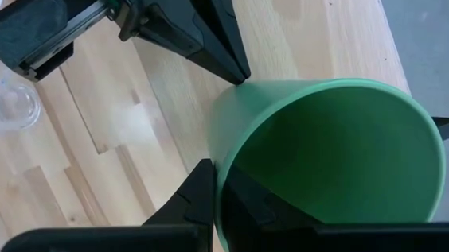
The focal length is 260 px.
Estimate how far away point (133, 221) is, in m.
0.383
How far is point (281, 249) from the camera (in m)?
0.052
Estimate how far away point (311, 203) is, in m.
0.143
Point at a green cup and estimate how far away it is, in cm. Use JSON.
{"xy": [334, 140], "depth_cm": 14.3}
